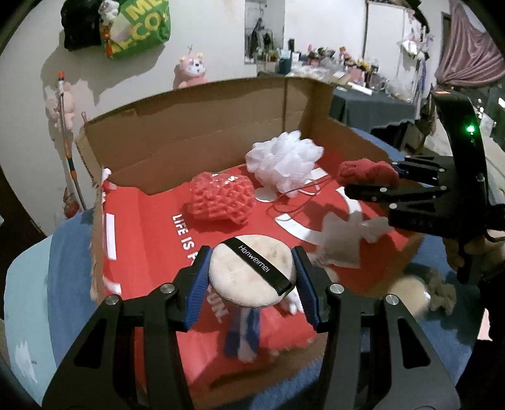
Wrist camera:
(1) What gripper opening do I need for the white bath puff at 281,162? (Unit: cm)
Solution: 8.4 cm or so.
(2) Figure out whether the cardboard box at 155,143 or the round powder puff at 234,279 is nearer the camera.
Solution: The round powder puff is nearer.
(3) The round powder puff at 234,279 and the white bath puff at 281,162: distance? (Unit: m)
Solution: I'd say 0.167 m.
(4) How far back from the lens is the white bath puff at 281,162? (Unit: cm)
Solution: The camera is 23.2 cm from the white bath puff at 281,162.
